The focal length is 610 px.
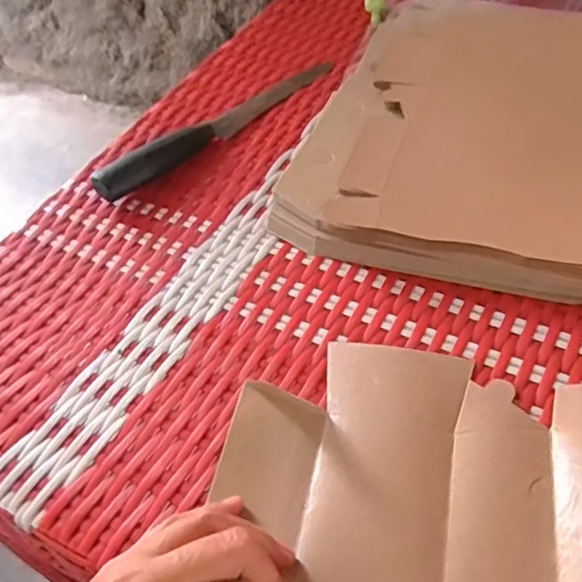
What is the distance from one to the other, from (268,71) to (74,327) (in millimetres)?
325

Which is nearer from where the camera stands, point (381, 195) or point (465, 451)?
point (465, 451)

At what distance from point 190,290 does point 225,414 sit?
0.337 feet

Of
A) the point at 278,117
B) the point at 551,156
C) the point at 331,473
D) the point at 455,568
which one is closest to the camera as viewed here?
the point at 455,568

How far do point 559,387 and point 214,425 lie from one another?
0.635 ft

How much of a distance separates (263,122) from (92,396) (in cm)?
28.5

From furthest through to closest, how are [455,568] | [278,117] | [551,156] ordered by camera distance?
[278,117]
[551,156]
[455,568]

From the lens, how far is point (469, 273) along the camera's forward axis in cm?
37.8

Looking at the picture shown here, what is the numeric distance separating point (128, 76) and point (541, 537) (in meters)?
1.909

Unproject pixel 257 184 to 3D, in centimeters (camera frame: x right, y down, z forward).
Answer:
(-2.5, -8.2, 47.8)

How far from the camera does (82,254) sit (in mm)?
446

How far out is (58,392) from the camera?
36.1cm

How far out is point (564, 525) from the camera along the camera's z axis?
276mm

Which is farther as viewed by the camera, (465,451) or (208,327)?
(208,327)

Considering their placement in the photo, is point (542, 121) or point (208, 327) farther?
point (542, 121)

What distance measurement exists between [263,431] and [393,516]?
0.081 meters

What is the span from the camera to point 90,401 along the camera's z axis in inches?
13.94

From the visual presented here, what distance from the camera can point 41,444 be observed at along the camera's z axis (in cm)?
33.7

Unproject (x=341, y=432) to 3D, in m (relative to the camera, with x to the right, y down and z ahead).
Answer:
(0.027, 0.076, 0.322)

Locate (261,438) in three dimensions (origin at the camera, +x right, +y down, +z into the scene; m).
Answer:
(-0.016, 0.079, 0.321)

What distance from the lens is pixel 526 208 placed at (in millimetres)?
392

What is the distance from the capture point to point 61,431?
34.1 cm

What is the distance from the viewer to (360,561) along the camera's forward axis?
277mm
